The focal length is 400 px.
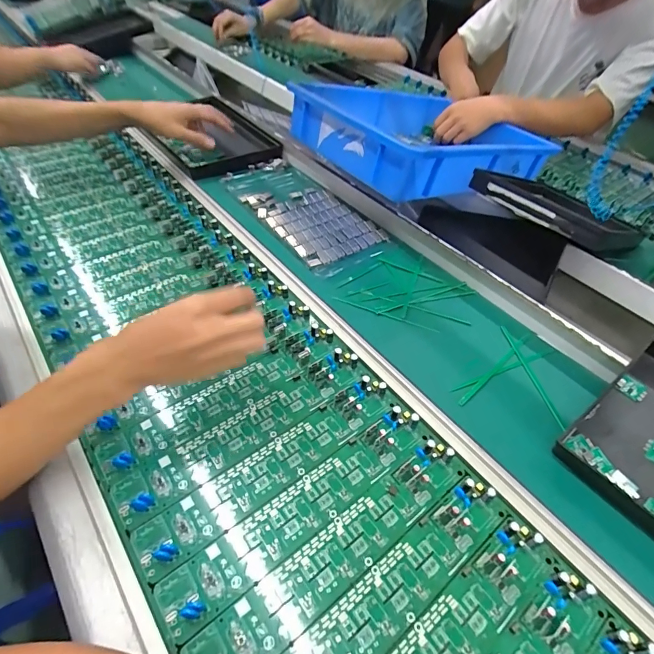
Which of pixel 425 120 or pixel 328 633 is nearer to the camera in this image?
pixel 328 633

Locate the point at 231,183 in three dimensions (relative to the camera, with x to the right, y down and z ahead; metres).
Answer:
(-0.176, -0.265, 0.742)

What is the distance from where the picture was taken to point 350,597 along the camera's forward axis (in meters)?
0.321

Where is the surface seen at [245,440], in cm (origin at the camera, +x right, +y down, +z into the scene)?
(-8.1, 11.4, 40.7)

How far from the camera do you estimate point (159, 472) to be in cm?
38.1

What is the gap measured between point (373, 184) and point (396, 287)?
0.151 metres

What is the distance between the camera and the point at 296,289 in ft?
1.805

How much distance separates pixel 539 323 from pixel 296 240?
1.158ft

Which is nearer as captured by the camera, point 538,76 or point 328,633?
point 328,633

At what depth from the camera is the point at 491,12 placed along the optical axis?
3.124 feet

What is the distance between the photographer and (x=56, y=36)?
4.716ft

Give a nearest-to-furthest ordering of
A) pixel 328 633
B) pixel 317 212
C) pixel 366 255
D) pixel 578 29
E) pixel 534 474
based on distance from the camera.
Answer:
pixel 328 633, pixel 534 474, pixel 366 255, pixel 317 212, pixel 578 29

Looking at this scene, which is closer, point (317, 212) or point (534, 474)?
point (534, 474)

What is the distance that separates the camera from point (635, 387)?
1.376 feet

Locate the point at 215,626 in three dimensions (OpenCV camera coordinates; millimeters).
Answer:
(-84, 225, 304)

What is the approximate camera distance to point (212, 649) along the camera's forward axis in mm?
295

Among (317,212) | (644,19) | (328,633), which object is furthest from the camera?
(644,19)

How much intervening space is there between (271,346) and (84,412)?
7.98 inches

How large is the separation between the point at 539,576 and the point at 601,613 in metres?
0.049

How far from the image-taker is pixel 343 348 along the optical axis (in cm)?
49.2

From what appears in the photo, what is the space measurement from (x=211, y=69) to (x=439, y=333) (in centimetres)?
112.2

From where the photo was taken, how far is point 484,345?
49.8 cm

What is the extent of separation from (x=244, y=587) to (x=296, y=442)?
0.427 feet
